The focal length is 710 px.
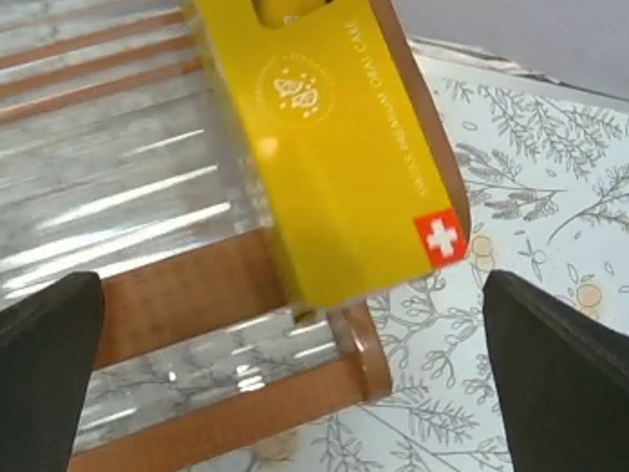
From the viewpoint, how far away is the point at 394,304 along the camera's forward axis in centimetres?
33.9

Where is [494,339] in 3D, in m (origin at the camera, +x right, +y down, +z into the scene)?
(0.036, 0.021, 0.146)

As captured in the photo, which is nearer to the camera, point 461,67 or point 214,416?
point 214,416

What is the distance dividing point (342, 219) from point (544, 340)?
0.04 m

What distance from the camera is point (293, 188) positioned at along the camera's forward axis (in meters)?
0.14

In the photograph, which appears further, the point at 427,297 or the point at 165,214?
the point at 427,297

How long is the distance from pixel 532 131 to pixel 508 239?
0.194 feet

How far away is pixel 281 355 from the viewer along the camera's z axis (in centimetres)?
32.3

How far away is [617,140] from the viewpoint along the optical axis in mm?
371

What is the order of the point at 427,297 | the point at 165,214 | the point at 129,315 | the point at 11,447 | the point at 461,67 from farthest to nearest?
the point at 461,67 > the point at 427,297 > the point at 165,214 > the point at 129,315 > the point at 11,447

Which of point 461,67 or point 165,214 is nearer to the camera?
point 165,214

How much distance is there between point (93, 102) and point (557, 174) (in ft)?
0.75

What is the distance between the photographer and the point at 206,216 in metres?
0.30

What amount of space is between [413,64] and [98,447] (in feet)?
0.69

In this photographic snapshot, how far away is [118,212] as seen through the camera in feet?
0.96

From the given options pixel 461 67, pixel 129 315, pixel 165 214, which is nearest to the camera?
pixel 129 315

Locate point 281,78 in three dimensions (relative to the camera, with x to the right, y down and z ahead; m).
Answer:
(-0.007, -0.032, 0.143)

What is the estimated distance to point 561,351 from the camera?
0.357 feet

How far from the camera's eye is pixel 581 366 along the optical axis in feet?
0.33

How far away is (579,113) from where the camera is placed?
0.37 meters

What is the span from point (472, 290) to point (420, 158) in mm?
212

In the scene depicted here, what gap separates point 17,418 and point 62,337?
0.02m

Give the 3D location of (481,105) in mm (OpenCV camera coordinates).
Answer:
(86, -67, 364)
